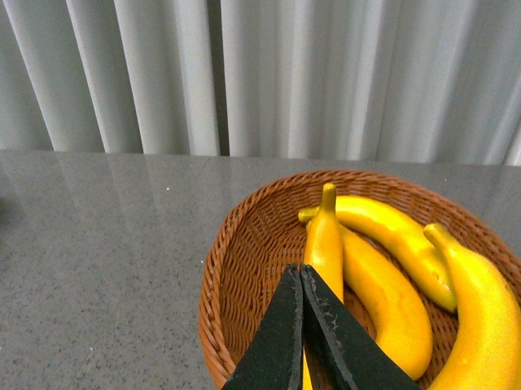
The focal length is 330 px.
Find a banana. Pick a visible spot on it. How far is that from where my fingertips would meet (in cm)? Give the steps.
Where the fingertips would meet: pixel (286, 271), depth ≈ 10.0 cm
Banana: pixel (366, 215), depth ≈ 37.1 cm
Ahead = object depth - fingertip depth = 37.1 - 10.0 = 27.1 cm
Right of the fingertips ≈ 11.3 cm
Down from the fingertips ≈ -0.3 cm
Total distance = √(ahead² + right² + down²) = √(27.1² + 11.3² + (-0.3)²) = 29.4 cm
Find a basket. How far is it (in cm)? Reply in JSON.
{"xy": [261, 237], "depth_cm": 35.9}
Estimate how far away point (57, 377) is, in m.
0.252
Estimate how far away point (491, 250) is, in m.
0.290
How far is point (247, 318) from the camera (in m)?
0.275
